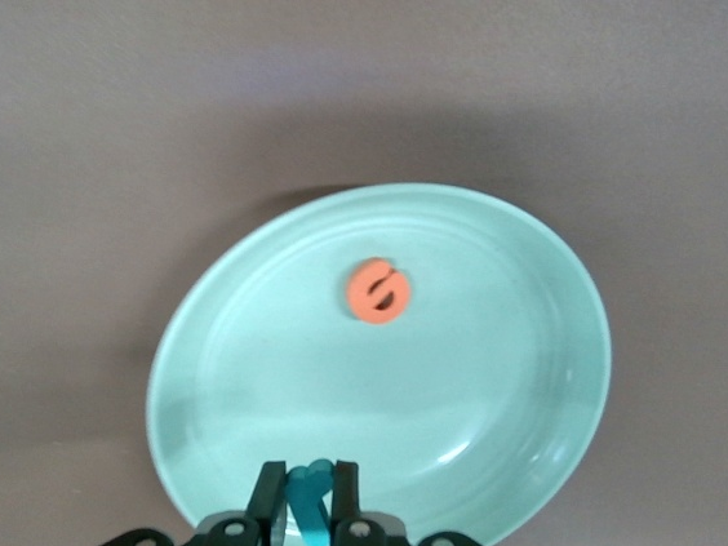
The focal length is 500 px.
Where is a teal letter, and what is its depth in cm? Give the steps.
Pixel: (311, 501)
Endpoints: (306, 543), (310, 463)
Size in the image = √((310 − 306)² + (543 − 463)²) = 80 px
Actual size ≈ 2.2 cm
Depth = focal length × actual size / size in the image = 500 × 2.2 / 80 = 13.8 cm
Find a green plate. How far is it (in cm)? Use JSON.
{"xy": [496, 425], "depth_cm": 24.8}
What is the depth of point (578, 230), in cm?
22.0
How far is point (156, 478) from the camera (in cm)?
23.7
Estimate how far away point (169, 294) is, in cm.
20.3
